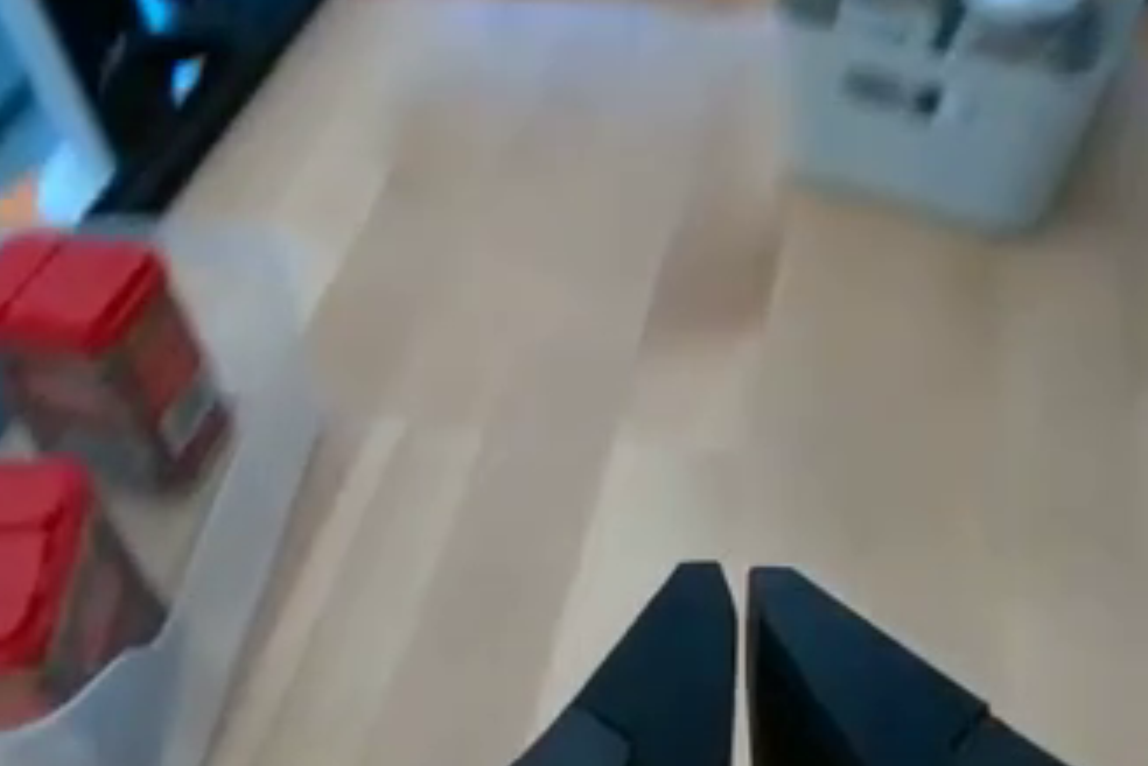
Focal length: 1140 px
Considering only the image's vertical axis, the way the red-capped spice container at <68, 316> lies from the red-capped spice block at <19, 603> is up.
Horizontal centring requires the red-capped spice container at <68, 316> to move toward the right.
